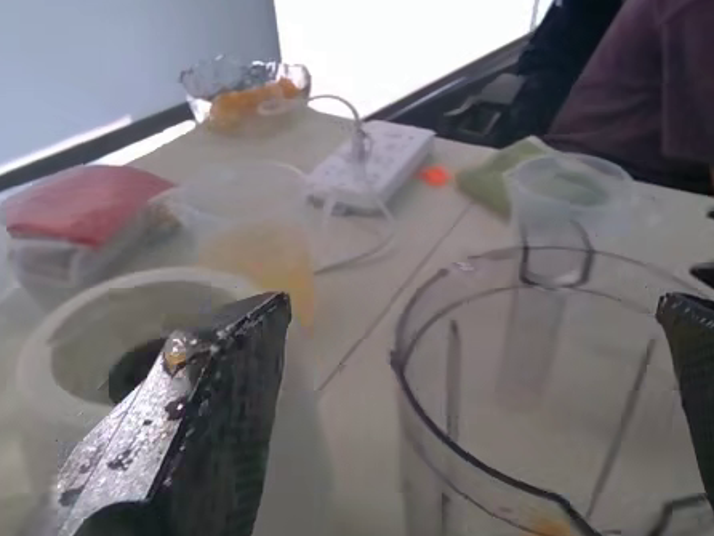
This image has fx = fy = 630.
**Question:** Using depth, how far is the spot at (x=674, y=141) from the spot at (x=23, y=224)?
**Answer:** around 31.0 inches

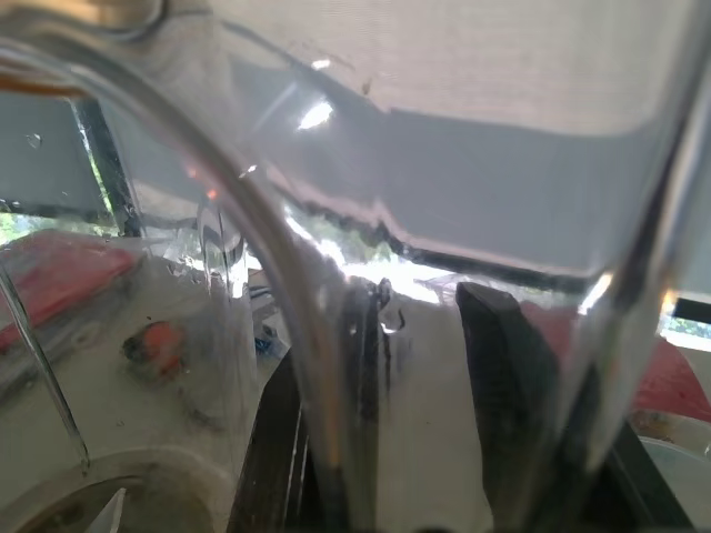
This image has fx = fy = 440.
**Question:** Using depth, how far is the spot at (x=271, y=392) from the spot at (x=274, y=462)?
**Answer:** around 0.5 inches

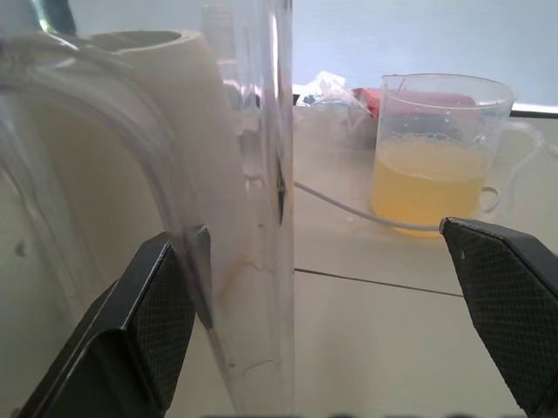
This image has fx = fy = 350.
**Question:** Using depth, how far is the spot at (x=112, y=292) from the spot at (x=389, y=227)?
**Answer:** around 9.7 inches

